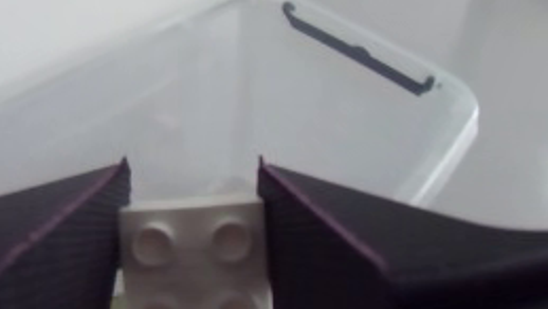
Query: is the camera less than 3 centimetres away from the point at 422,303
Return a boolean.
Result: false
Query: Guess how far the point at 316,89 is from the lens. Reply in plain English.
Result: The scene depth at the point at 316,89 is 34.0 centimetres.
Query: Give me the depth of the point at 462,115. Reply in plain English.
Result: The distance from the camera to the point at 462,115 comes out to 25.2 centimetres.
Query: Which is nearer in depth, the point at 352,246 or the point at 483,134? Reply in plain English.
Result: Comparing how far the point at 352,246 and the point at 483,134 are from the camera, the nearer is the point at 352,246.
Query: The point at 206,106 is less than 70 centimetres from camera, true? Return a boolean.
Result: true
